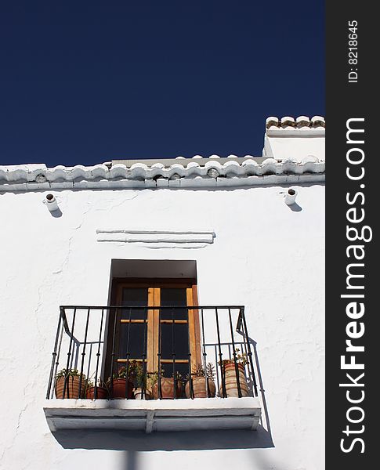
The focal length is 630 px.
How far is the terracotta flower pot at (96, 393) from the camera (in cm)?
499.2
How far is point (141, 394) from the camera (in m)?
5.078
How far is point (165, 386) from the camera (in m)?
5.074
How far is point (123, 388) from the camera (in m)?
5.027
